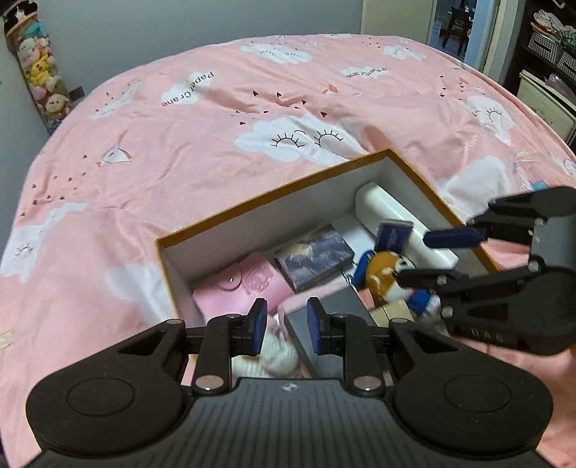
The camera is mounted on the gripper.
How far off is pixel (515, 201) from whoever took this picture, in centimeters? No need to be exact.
15 centimeters
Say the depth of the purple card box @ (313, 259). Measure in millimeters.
335 millimeters
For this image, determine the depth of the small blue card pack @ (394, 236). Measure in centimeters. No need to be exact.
30 centimeters
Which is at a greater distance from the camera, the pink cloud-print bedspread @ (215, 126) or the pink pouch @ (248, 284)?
the pink cloud-print bedspread
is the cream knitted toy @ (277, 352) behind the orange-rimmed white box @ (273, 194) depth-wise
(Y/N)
N
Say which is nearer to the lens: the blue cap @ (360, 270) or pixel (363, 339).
pixel (363, 339)
